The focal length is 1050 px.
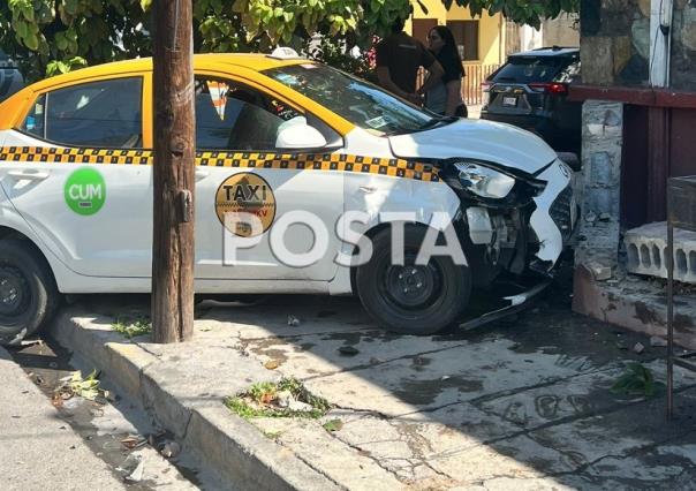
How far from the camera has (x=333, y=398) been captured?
5.35 m

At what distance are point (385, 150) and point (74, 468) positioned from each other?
2.53 meters

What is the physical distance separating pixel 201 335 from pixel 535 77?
9080 mm

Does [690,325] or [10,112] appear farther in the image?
[10,112]

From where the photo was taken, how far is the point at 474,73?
24.7 metres

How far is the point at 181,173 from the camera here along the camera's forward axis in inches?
241

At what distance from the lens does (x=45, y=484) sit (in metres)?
4.91

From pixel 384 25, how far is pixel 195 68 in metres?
3.07

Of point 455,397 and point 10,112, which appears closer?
point 455,397

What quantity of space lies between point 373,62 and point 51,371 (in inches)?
219

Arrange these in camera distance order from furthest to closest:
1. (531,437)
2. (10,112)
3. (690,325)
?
(10,112)
(690,325)
(531,437)

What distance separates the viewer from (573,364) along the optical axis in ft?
18.9

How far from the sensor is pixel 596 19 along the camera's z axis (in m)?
7.19

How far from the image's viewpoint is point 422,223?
613cm

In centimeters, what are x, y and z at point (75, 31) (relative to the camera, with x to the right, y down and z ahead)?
(-233, -183, 900)

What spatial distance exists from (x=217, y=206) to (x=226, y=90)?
77 centimetres

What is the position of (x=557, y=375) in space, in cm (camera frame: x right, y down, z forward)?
(111, 69, 560)

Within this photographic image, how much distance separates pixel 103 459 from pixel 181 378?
628 millimetres

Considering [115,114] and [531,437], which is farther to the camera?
[115,114]

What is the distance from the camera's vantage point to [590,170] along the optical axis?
22.6 ft

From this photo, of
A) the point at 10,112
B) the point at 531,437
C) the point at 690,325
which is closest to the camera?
the point at 531,437

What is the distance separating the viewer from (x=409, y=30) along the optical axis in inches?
982

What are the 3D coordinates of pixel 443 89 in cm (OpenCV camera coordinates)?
(99, -162, 1095)
